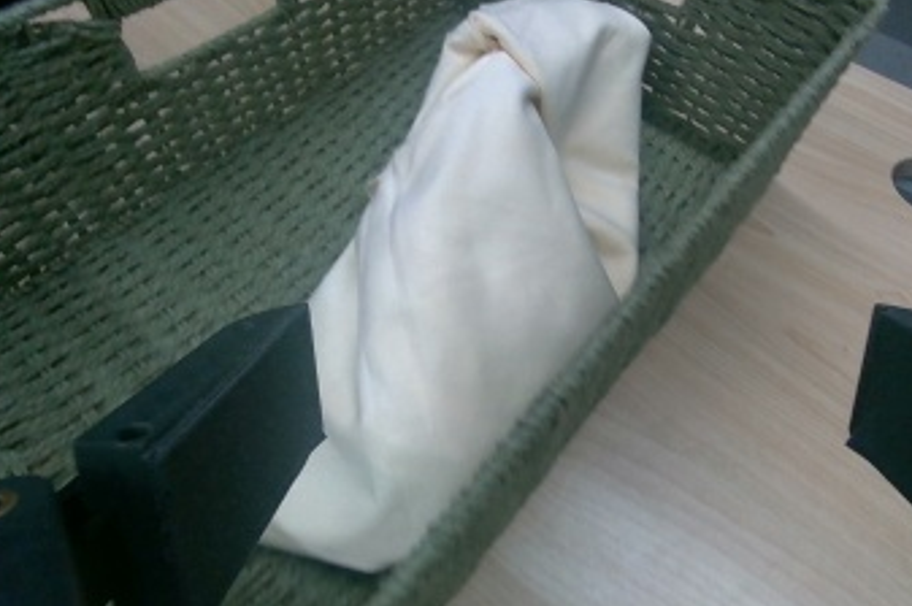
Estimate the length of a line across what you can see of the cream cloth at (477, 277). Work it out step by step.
Actual size ~ 29.2 cm
Edge pixels: (330, 560), (618, 8)
Apparent size = sqrt((618 - 330)**2 + (560 - 8)**2) = 623 px
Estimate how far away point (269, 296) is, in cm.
29.4
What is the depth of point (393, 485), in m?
0.210
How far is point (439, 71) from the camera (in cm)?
27.5
